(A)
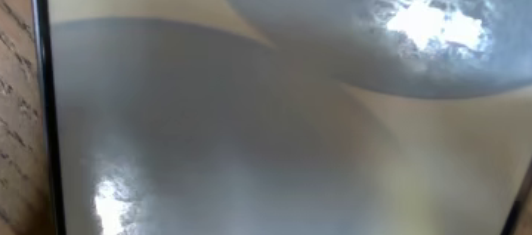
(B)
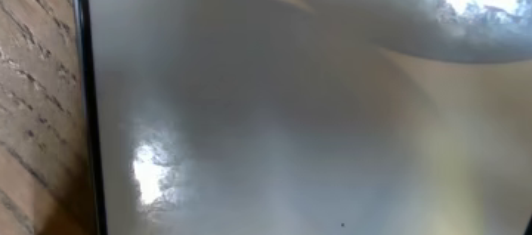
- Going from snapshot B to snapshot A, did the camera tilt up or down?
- up
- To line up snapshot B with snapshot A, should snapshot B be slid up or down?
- down
